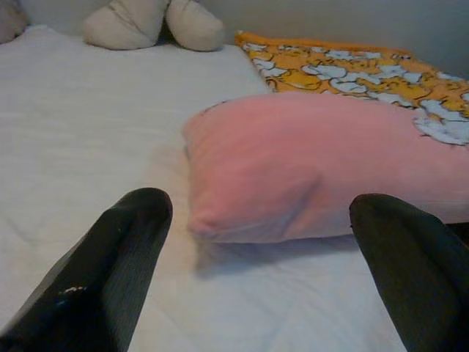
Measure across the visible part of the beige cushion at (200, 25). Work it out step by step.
Real size ≈ 18.0 cm
Opposite edges: (168, 25), (223, 25)
Apparent size = 223 − 168 = 55 px
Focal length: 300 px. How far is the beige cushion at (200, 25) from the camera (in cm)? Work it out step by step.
Depth = focal length × real size ÷ apparent size = 300 × 18.0 ÷ 55 = 98.2 cm
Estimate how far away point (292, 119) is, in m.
0.321
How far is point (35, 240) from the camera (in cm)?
32.6
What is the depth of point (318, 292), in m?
0.313
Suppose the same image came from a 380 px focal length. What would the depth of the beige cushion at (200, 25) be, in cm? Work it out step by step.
Depth = focal length × real size ÷ apparent size = 380 × 18.0 ÷ 55 = 124.4 cm
